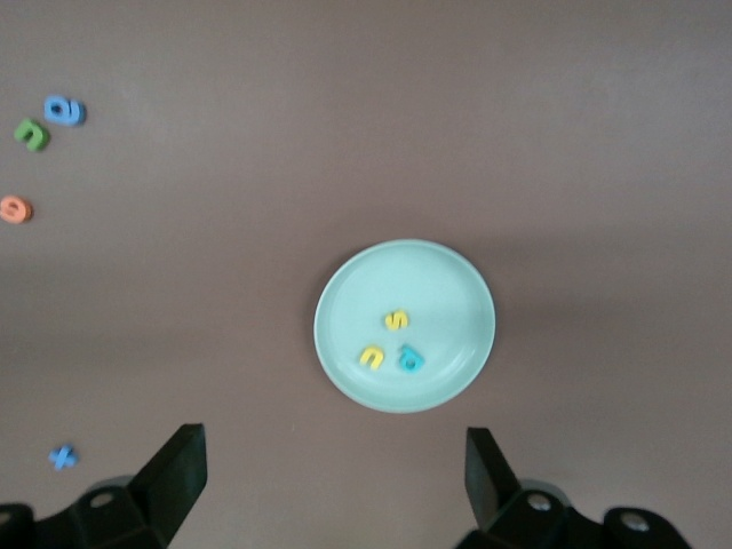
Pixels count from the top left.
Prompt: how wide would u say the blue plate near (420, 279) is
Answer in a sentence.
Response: The width of the blue plate near (420, 279) is 19.7 centimetres.

